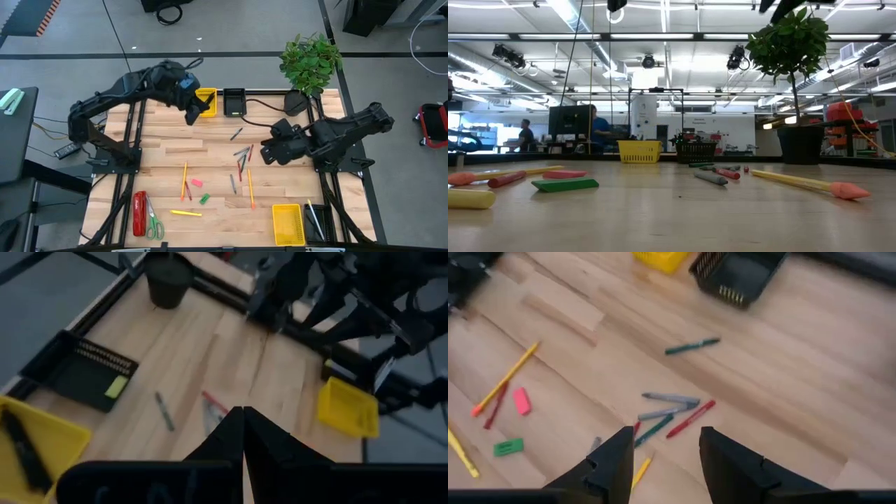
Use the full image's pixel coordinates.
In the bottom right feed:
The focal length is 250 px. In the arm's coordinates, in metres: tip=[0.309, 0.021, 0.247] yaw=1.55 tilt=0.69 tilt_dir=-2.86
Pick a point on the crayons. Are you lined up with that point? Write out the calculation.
Crayons: pixel (666, 410)
Spot straight below the gripper: (697, 459)
Offset right in the picture ≈ -0.041 m
Offset up in the picture ≈ 0.070 m
Picture right, in the arm's axes = (cos(yaw), sin(yaw)) = (cos(1.55), sin(1.55)) = (0.021, 1.000)
Picture up, in the arm's axes = (-sin(yaw), cos(yaw)) = (-1.000, 0.021)
Move = offset right × picture right + offset up × picture up = -0.041 × (0.021, 1.000) + 0.070 × (-1.000, 0.021) = (-0.071, -0.040) m
Goal = tip + move = (0.309, 0.021) + (-0.071, -0.040) = (0.238, -0.019) m
Length of the move = √((-0.071)² + (-0.040)²) = 0.081 m
Lined up (within 0.02 m)? 0.081 ≥ 0.02, so no
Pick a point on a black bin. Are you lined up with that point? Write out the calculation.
Black bin: pixel (736, 274)
Spot straight below the gripper: (697, 459)
Offset right in the picture ≈ 0.082 m
Offset up in the picture ≈ 0.297 m
Picture right, in the arm's axes = (cos(yaw), sin(yaw)) = (cos(1.55), sin(1.55)) = (0.021, 1.000)
Picture up, in the arm's axes = (-sin(yaw), cos(yaw)) = (-1.000, 0.021)
Move = offset right × picture right + offset up × picture up = 0.082 × (0.021, 1.000) + 0.297 × (-1.000, 0.021) = (-0.295, 0.088) m
Goal = tip + move = (0.309, 0.021) + (-0.295, 0.088) = (0.014, 0.109) m
Length of the move = √((-0.295)² + 0.088²) = 0.308 m
Lined up (within 0.02 m)? 0.308 ≥ 0.02, so no
